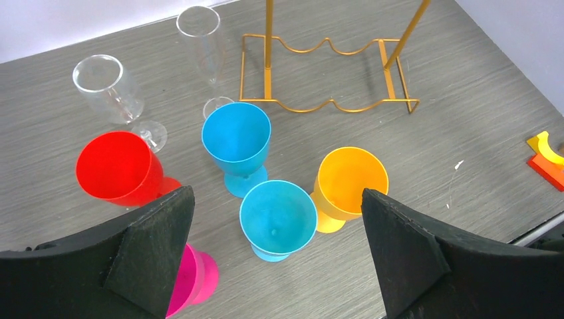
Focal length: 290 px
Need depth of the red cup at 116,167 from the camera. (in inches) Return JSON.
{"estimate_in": 14.9}
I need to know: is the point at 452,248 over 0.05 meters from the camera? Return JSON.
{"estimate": true}
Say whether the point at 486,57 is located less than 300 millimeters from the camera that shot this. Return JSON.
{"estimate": false}
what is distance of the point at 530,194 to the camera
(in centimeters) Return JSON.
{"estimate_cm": 52.2}
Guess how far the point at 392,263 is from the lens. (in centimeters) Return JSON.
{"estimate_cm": 11.1}
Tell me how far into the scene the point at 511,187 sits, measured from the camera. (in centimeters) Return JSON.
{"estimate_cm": 52.6}
